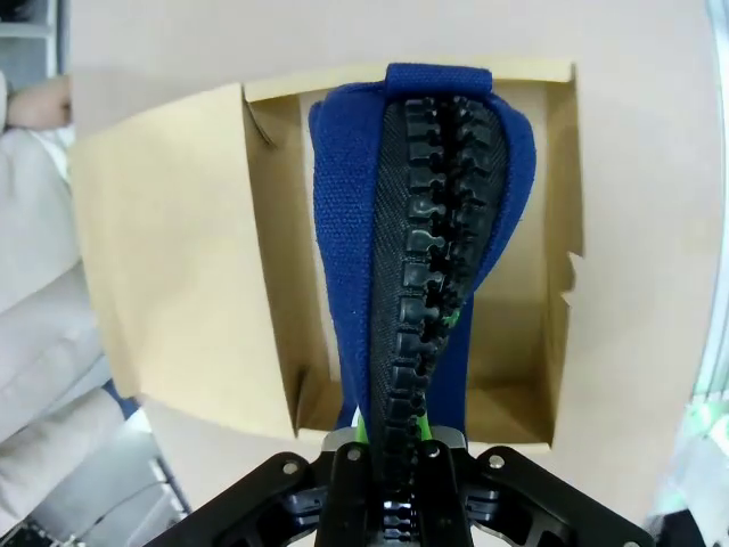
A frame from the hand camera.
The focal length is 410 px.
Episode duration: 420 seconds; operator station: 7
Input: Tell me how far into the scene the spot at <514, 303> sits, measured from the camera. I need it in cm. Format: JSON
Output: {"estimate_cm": 31.0}
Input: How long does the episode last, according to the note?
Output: The episode lasts 420 seconds.
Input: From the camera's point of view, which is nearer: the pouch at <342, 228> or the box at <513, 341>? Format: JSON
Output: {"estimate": "pouch"}
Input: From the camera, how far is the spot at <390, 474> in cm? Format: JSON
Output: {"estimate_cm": 9.8}
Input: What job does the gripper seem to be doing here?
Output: Handling a zippered item over a box
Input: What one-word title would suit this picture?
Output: Packing
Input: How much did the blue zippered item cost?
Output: Can't tell from the photo
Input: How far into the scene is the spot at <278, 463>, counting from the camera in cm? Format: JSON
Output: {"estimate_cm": 10.1}
